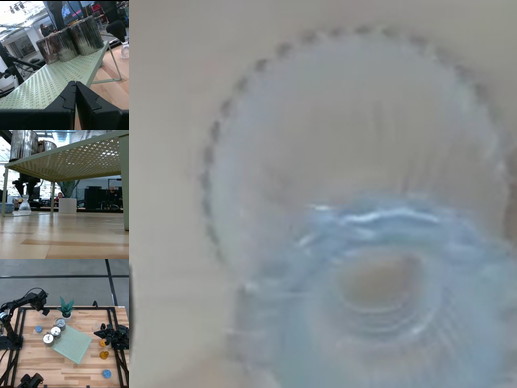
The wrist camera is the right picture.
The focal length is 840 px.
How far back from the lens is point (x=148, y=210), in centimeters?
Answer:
Close to 19.7 centimeters.
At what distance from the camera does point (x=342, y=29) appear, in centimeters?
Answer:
It's about 18.5 centimeters away.
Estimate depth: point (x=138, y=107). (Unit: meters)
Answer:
Somewhere near 0.191 meters.
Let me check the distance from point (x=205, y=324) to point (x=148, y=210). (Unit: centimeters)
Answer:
roughly 3.1 centimeters
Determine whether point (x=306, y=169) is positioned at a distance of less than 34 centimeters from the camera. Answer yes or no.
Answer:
Yes.
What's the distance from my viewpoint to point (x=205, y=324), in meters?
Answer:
Depth: 0.204 meters.
